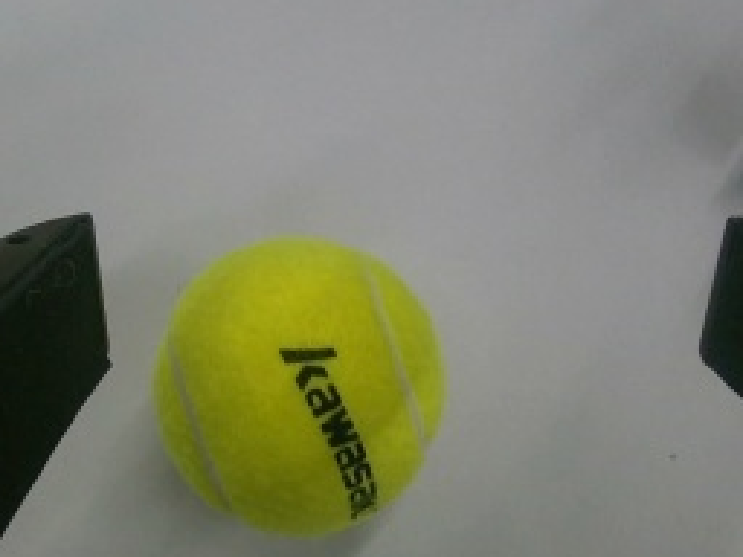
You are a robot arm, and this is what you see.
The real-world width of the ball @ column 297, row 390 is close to 59 mm.
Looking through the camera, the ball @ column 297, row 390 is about 116 mm away.
